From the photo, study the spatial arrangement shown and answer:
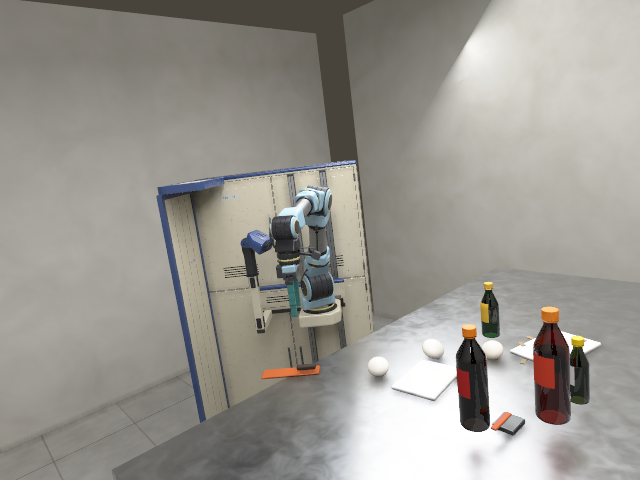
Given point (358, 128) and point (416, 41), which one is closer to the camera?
point (416, 41)

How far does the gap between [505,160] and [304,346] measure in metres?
1.811

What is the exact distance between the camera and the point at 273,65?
3752 mm

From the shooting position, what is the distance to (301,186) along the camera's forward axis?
6.320ft

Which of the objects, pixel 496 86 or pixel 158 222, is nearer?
pixel 496 86

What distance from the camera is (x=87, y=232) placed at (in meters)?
2.875

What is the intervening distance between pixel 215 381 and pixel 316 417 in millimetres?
1017

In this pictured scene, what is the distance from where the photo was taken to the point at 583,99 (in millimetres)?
2455

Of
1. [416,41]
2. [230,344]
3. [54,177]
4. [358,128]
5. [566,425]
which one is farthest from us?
[358,128]

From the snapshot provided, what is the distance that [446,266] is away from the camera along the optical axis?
3372mm

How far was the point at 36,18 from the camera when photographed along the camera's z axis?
262.4cm

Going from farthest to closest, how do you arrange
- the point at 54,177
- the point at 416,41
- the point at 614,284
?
1. the point at 416,41
2. the point at 54,177
3. the point at 614,284

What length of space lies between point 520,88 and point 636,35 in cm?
60.8

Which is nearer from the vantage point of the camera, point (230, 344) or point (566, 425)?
point (566, 425)

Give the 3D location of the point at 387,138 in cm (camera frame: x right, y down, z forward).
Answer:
(54.1, -81.4, 352.7)

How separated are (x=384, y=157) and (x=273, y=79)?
1170 millimetres

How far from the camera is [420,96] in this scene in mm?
3221

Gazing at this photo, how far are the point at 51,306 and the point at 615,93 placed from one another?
3.497 m

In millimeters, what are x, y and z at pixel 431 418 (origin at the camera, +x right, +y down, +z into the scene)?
(268, 429, 1058)

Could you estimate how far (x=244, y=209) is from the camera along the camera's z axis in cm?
196.1

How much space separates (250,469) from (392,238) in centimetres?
290.4

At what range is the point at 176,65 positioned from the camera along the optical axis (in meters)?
3.199

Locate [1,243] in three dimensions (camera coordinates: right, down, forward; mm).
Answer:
(-1864, 20, 2576)
